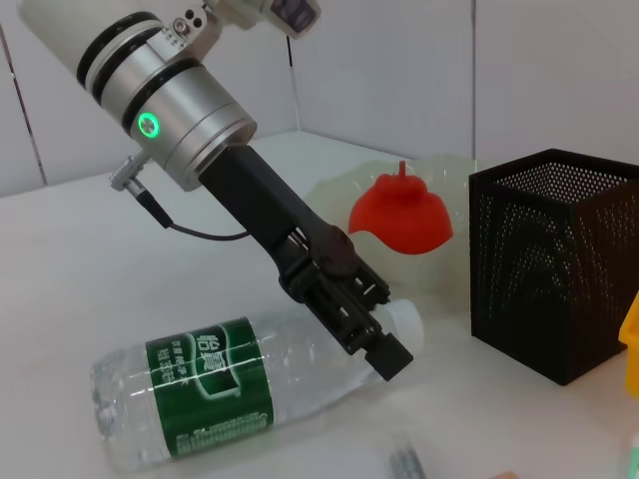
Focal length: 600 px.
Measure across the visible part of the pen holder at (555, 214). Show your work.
Real span ~ 14.2 cm
Edges: (554, 150), (554, 380)
Span in pixels = 380 - 150 = 230 px
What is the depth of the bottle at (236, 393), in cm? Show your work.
Real span ~ 5.7 cm
Edges: (215, 325), (248, 433)
Span in pixels = sqrt((248 - 215)**2 + (433 - 325)**2) = 113 px
Distance from the camera = focal length * real span / span in pixels = 600 * 5.7 / 113 = 30.3 cm
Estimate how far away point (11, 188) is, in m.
0.844
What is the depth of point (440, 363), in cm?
37.1
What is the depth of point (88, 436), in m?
0.341
